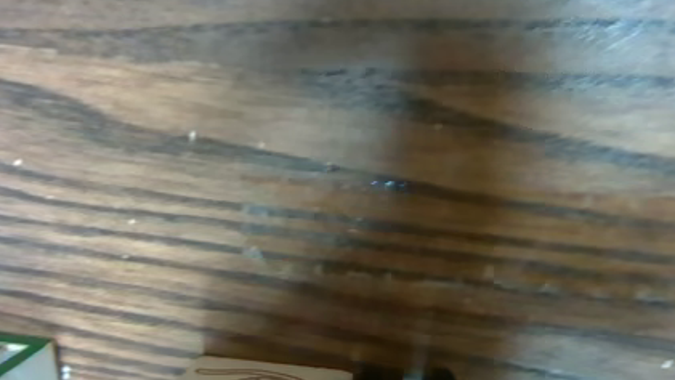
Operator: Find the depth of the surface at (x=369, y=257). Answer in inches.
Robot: 4 inches
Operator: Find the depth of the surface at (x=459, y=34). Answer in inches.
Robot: 3 inches
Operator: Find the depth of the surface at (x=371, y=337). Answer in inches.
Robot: 4 inches
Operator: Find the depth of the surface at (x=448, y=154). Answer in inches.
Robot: 3 inches
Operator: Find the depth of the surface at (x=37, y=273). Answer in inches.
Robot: 4 inches
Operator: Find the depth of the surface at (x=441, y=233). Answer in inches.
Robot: 3 inches
